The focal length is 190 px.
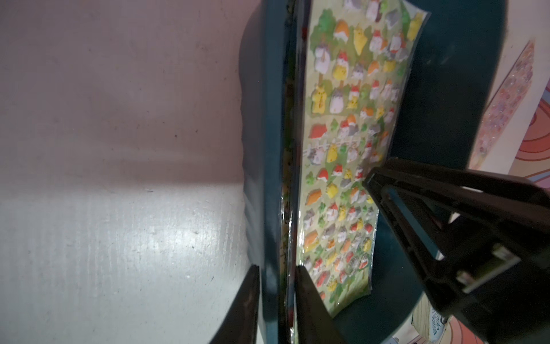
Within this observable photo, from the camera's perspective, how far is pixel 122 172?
0.097 meters

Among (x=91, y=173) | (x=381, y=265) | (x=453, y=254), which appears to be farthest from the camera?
(x=381, y=265)

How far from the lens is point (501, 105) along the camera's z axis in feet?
1.020

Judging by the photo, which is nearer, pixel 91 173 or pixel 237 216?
pixel 91 173

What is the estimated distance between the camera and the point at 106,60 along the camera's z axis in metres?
0.084

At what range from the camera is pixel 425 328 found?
1.226 ft

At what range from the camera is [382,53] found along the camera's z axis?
0.116 m

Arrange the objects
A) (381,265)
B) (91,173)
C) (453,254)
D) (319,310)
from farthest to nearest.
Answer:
(381,265) → (453,254) → (91,173) → (319,310)

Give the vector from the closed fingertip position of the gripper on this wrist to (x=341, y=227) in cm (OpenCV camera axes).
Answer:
(4.9, -1.0, 4.8)

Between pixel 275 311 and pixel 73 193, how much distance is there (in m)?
0.107

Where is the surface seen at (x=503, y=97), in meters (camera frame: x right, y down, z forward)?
(0.365, -0.107, 0.306)

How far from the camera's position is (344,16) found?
0.304ft

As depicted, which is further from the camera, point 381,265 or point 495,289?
point 381,265

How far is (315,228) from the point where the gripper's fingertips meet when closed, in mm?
44

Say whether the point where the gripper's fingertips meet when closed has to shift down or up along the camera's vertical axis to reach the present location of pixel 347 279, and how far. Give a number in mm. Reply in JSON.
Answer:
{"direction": "down", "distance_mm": 37}

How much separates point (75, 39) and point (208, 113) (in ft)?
0.186

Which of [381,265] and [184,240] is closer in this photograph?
[184,240]

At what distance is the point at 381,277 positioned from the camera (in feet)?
0.632

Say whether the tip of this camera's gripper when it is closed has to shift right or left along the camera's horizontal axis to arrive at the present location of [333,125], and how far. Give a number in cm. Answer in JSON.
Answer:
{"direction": "right", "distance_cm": 3.3}

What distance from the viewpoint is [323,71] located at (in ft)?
0.313

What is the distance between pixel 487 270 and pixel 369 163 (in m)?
0.081

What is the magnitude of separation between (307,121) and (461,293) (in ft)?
0.416

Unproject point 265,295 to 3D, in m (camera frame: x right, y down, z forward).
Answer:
(-0.004, 0.051, 0.084)

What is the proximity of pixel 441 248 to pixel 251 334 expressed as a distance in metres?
0.128

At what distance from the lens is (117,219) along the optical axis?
0.102m

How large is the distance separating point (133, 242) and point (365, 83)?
161 millimetres

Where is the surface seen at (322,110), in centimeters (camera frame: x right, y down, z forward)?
(2.5, -2.9, 10.2)
